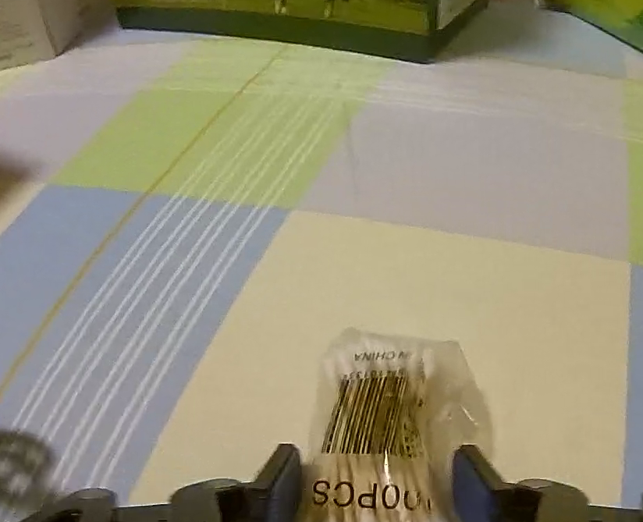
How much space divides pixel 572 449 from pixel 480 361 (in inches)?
1.68

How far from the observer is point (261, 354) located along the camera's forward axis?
0.198 metres

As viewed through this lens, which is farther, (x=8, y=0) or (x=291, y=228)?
(x=8, y=0)

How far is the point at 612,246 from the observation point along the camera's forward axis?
0.217 meters

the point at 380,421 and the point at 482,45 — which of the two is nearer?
the point at 380,421

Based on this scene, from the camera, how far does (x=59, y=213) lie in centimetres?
26.9

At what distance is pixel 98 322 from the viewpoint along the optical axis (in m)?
0.216

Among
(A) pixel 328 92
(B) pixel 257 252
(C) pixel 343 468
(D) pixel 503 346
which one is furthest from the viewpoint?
(A) pixel 328 92

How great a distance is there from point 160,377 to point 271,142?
0.457 feet

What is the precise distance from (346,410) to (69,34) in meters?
0.425

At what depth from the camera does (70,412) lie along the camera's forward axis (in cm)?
18.8

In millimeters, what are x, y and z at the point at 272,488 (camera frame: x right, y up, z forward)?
(-9, -41, 100)

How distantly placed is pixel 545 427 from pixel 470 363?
33 millimetres

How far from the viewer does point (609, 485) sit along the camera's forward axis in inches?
5.85

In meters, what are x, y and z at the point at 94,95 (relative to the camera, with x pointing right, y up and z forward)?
(-0.150, 0.111, 0.356)

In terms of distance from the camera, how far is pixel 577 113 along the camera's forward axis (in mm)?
289

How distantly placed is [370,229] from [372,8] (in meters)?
0.165

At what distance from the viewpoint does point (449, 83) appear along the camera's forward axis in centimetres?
31.9

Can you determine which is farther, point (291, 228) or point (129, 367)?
point (291, 228)

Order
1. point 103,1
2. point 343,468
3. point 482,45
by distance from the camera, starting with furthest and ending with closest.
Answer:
point 103,1
point 482,45
point 343,468

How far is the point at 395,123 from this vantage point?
0.291 metres

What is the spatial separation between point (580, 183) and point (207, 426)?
0.190 meters

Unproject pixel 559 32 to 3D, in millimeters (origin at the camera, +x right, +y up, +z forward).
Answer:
(163, 166, 369)
